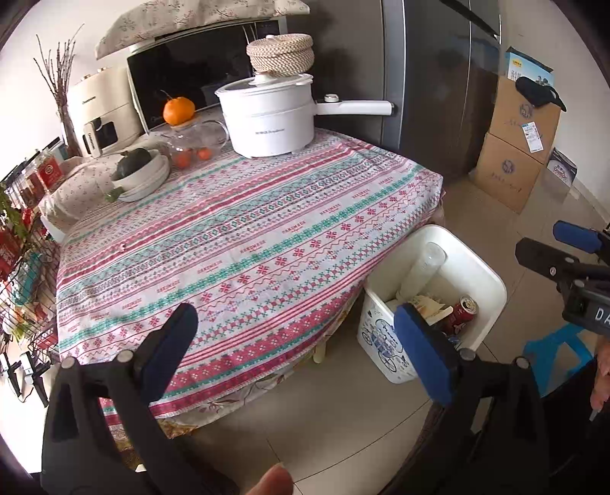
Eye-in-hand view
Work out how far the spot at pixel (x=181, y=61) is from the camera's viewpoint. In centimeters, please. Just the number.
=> 42.6
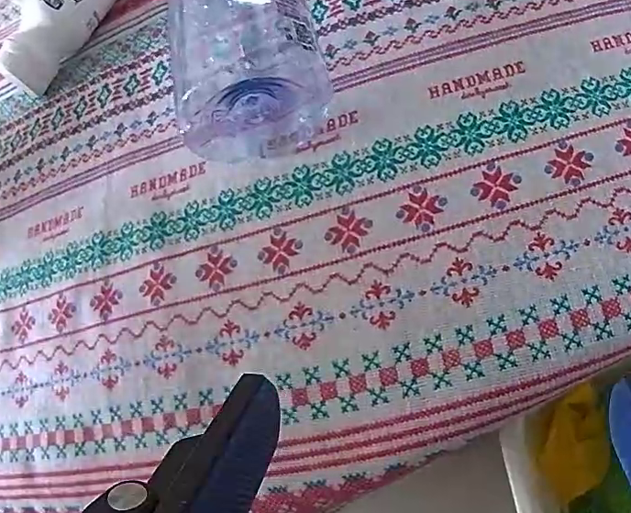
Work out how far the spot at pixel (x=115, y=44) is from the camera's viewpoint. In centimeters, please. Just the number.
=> 29.6
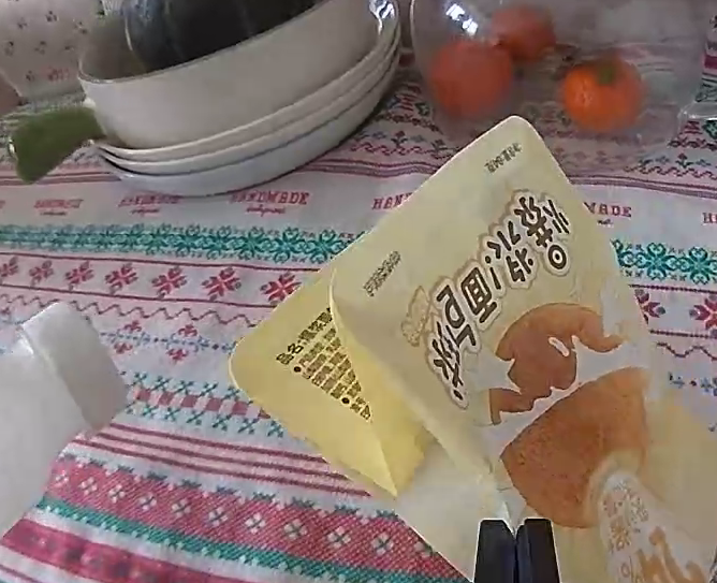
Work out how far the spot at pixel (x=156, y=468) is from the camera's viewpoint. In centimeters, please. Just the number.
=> 22.4
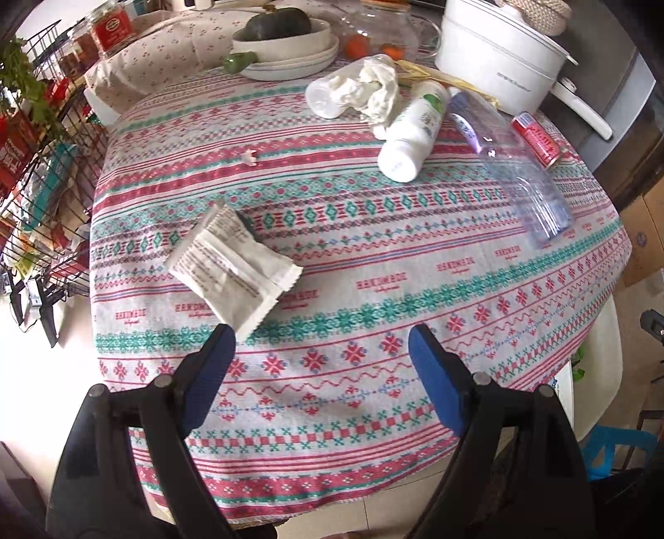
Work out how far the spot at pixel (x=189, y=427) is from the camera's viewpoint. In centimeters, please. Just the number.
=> 6.0
